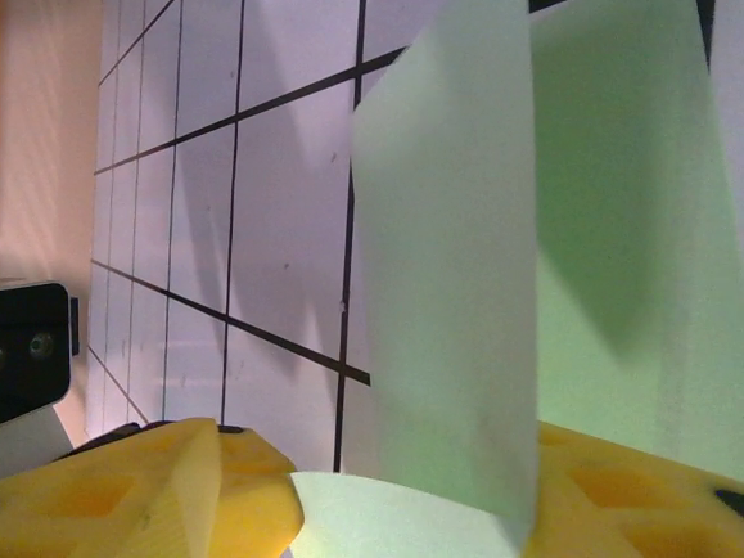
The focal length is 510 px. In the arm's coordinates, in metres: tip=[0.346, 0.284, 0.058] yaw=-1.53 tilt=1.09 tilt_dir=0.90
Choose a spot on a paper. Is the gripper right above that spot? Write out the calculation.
Paper: at (641, 307)
Going straight down, the gripper lands at: (505, 415)
Error right in the picture ~ 0.034 m
Error up in the picture ~ 0.023 m
Picture right, in the arm's axes = (cos(yaw), sin(yaw)) = (cos(-1.53), sin(-1.53)) = (0.041, -0.999)
Picture up, in the arm's axes = (-sin(yaw), cos(yaw)) = (0.999, 0.041)
Move = error right * picture right + error up * picture up = 0.034 * (0.041, -0.999) + 0.023 * (0.999, 0.041) = (0.024, -0.033) m
New position = tip + move = (0.346, 0.284) + (0.024, -0.033) = (0.370, 0.251) m
Length of the move = sqrt(0.024**2 + (-0.033)**2) = 0.041 m
Lined up (within 0.02 m)? 0.041 >= 0.02, so no
